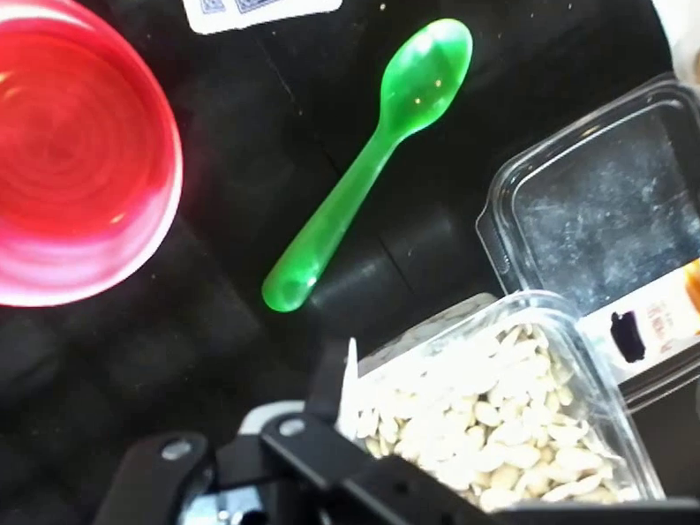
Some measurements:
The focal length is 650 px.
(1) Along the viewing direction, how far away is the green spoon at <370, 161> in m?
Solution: Maybe 0.314 metres.
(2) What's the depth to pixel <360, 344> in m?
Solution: I'd estimate 0.347 metres.
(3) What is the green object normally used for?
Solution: Scooping, stirring or eating food
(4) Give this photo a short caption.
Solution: Spoon, bowl and open tub on a dark surface
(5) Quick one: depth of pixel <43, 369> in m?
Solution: Its depth is about 0.334 metres.
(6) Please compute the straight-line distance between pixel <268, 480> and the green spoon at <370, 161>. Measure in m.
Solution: ~0.222 metres
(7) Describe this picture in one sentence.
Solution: A green spoon lies on a dark surface between a red and pink bowl and an open clear plastic container full of pale nuts or seeds, with part of a black gripper at the bottom edge.
